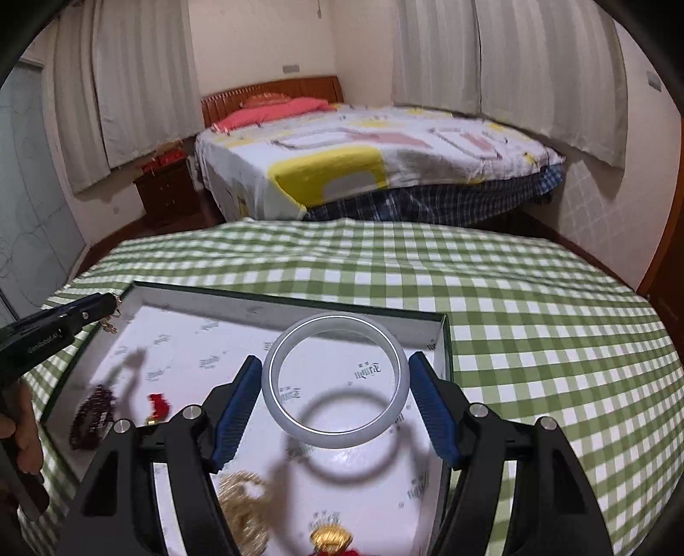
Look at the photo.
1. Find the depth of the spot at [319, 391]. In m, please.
Roughly 0.170 m.
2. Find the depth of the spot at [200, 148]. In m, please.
Roughly 1.510 m.
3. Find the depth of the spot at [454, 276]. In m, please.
Roughly 0.235 m.
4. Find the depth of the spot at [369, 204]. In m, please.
Roughly 0.466 m.
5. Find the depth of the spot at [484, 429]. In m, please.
Roughly 0.062 m.
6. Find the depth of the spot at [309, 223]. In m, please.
Roughly 0.397 m.
